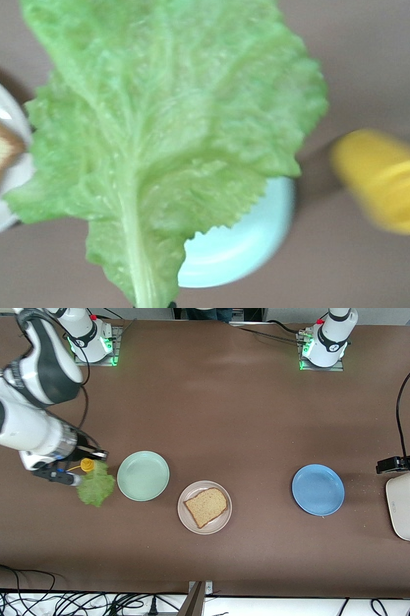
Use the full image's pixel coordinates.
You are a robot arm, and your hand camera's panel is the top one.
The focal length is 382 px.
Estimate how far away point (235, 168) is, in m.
0.146
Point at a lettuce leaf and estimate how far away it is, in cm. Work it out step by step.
Location: (160, 136)
Edge pixels: (21, 8), (250, 209)
Span in pixels = √((250 - 21)² + (209 - 8)²) = 305 px
Physical span ≈ 11.2 cm
Distance from the camera = focal length · physical span / span in pixels = 382 · 11.2 / 305 = 14.0 cm
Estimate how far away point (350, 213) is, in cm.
38.4
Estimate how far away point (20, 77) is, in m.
0.402
